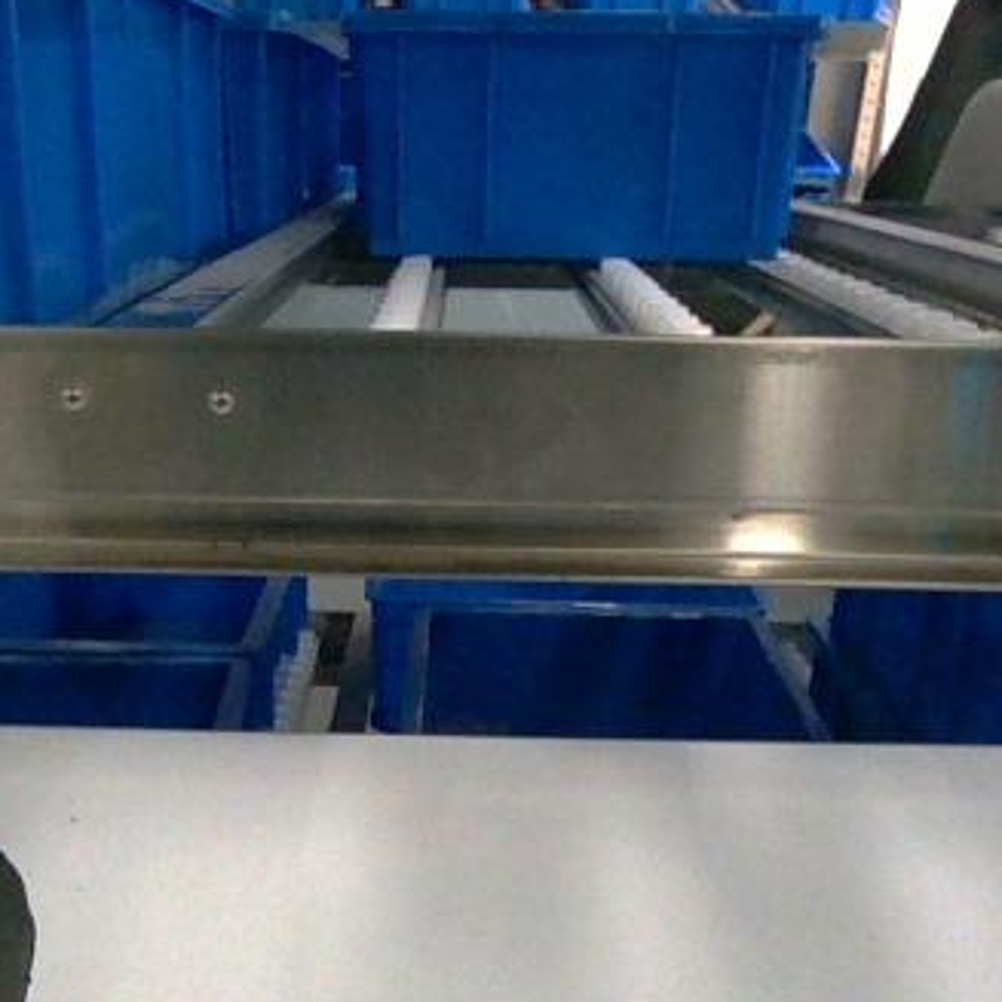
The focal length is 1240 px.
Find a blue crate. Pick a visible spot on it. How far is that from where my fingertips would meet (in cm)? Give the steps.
Where the fingertips would meet: pixel (554, 905), depth ≈ 10.0 cm
Blue crate: pixel (531, 136), depth ≈ 88.6 cm
Forward = object depth − fingertip depth = 88.6 − 10.0 = 78.6 cm
Right of the fingertips ≈ 5.2 cm
Down from the fingertips ≈ -37.4 cm
Straight-line distance = √(forward² + right² + down²) = √(78.6² + 5.2² + (-37.4)²) = 87.2 cm
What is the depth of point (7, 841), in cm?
49.3
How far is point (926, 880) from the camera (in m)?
0.485
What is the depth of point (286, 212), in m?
0.968
